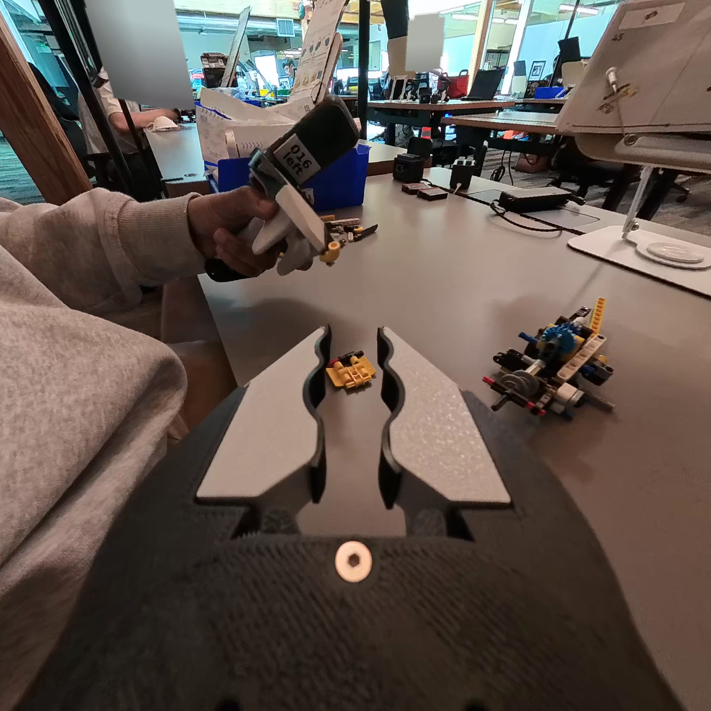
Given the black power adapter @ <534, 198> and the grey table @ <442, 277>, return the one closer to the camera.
It looks like the grey table is nearer.

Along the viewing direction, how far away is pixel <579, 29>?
418.1 centimeters.

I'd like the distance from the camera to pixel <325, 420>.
Estimated at 22.8 centimeters.

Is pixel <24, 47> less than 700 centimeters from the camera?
yes

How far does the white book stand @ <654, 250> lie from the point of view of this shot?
It's roughly 42.3 centimeters from the lens.

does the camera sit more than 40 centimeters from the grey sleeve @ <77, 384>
no

